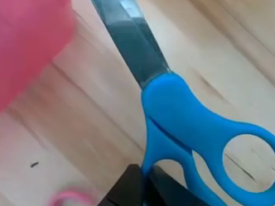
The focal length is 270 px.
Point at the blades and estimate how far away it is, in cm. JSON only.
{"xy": [127, 26], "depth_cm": 9.3}
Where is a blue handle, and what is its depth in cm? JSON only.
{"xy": [170, 104], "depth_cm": 9.6}
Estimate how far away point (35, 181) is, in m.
0.16
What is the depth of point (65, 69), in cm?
15.6
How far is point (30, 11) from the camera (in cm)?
15.2
